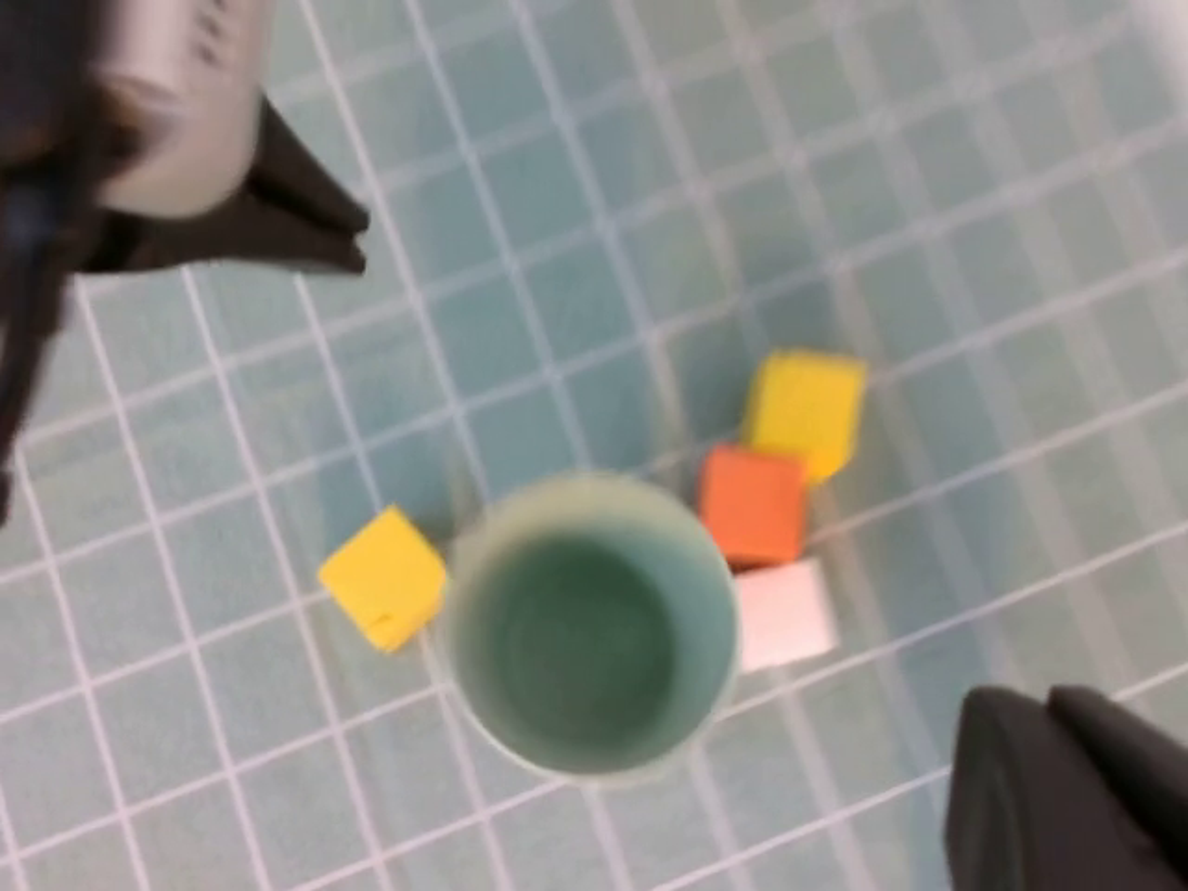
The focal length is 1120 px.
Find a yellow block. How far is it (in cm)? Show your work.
Location: (806, 411)
Endpoints: (747, 407), (859, 425)
Size in the image = √((859 - 747)² + (425 - 407)²) = 113 px
Real size ≈ 4.0 cm
Distance from the camera = focal length × real size / size in the image = 1120 × 4.0 / 113 = 39.6 cm
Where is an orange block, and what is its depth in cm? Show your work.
Location: (754, 505)
Endpoints: (753, 451), (753, 565)
Size in the image = 565 - 451 = 114 px
Real size ≈ 4.0 cm
Distance from the camera = focal length × real size / size in the image = 1120 × 4.0 / 114 = 39.3 cm
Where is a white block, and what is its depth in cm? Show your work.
Location: (784, 615)
Endpoints: (770, 568), (791, 663)
Size in the image = √((791 - 770)² + (663 - 568)²) = 97 px
Real size ≈ 3.4 cm
Distance from the camera = focal length × real size / size in the image = 1120 × 3.4 / 97 = 39.3 cm
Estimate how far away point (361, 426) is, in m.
0.427
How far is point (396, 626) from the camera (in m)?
0.379
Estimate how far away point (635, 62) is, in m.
0.462
